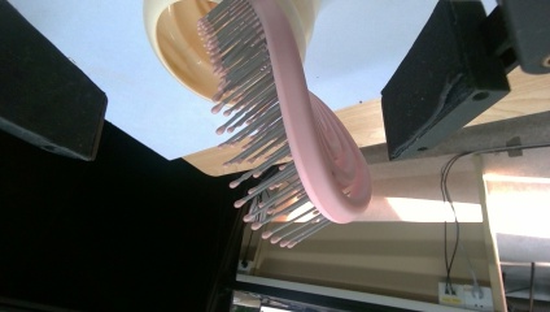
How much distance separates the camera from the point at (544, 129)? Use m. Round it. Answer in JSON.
{"estimate_m": 1.2}
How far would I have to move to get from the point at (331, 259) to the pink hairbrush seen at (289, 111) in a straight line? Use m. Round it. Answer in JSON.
{"estimate_m": 1.6}
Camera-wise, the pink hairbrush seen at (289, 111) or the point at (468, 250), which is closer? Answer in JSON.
{"estimate": "pink hairbrush seen at (289, 111)"}
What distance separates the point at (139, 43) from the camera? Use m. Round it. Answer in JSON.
{"estimate_m": 0.3}
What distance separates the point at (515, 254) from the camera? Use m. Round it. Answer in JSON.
{"estimate_m": 2.2}
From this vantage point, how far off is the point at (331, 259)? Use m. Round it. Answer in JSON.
{"estimate_m": 1.5}
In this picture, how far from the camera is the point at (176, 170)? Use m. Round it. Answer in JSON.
{"estimate_m": 1.3}
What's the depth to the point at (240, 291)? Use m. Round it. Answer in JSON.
{"estimate_m": 1.3}
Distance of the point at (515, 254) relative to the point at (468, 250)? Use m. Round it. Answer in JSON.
{"estimate_m": 1.6}
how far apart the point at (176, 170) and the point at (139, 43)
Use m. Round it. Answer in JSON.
{"estimate_m": 1.1}
